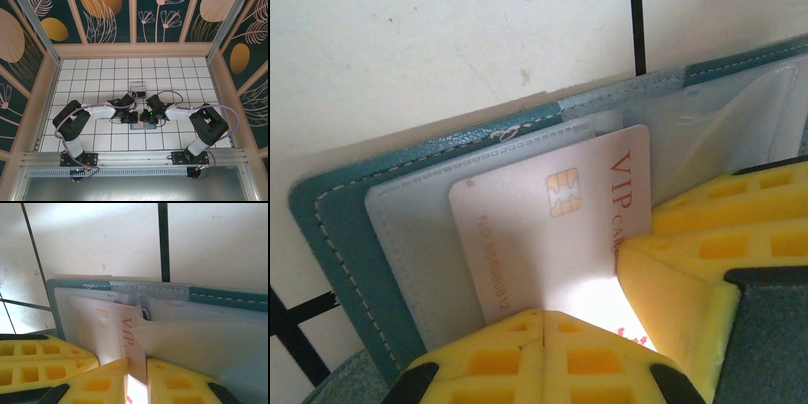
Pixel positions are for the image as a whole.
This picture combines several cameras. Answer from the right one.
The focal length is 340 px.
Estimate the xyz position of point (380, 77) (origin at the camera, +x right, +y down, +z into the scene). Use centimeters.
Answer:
(-3.0, -2.3, 6.2)

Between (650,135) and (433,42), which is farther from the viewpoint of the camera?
(650,135)

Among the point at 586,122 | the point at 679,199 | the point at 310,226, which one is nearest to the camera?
the point at 310,226

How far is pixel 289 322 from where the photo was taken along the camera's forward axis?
66 mm

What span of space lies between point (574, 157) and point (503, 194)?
2.0 centimetres

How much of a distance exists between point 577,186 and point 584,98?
0.022 meters

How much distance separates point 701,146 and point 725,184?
0.045 feet

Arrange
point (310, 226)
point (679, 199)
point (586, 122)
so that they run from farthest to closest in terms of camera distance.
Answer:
point (679, 199), point (586, 122), point (310, 226)

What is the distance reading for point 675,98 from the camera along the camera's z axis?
0.096m

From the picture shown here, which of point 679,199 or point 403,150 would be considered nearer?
point 403,150

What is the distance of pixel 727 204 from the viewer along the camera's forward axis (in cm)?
8.9

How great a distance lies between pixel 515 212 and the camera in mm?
78

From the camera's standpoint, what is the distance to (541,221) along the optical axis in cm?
8.2

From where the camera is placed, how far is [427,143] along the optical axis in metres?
0.069

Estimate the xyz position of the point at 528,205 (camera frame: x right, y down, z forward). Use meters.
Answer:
(-0.002, 0.001, 0.079)

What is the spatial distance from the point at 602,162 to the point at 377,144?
51mm

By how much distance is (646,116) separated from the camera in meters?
0.092

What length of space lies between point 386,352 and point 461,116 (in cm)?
5.5

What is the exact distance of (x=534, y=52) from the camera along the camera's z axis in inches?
3.00

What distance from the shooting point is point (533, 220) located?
81 millimetres

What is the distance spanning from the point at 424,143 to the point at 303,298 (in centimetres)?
3.9

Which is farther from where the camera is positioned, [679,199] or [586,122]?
[679,199]

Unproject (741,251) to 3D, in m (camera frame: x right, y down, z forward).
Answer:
(0.045, 0.011, 0.074)
